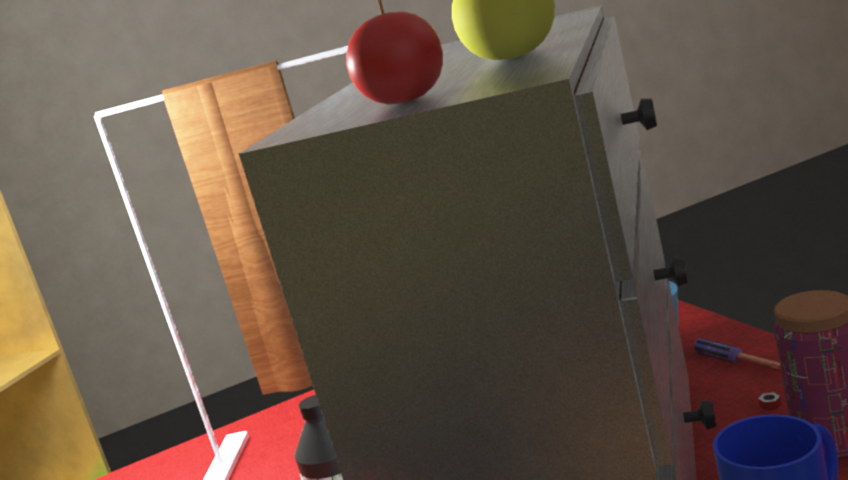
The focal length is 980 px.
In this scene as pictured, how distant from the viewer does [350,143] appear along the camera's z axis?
2.169 ft

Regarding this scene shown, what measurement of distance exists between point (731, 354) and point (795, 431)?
0.35 metres

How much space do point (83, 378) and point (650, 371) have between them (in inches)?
132.63

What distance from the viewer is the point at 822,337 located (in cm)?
89.1

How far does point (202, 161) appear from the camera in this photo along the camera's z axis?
1.12 m

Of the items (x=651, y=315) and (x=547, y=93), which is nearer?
(x=547, y=93)

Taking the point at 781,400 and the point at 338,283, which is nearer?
the point at 338,283

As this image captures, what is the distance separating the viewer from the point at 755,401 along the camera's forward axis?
1071 millimetres

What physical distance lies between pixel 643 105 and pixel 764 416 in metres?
0.28

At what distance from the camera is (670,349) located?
0.92 metres

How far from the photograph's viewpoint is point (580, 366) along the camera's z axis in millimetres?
678

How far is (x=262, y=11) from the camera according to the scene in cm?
371.5

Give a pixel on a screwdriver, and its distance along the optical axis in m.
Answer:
(731,354), 1.160 m

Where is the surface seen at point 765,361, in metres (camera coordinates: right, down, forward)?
(0.393, 0.140, 1.123)

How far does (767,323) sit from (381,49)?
280.0 centimetres

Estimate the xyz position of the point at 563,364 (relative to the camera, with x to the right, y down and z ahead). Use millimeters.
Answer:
(97, 87, 680)

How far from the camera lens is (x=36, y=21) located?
11.268ft

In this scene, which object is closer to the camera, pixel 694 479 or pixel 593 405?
pixel 593 405
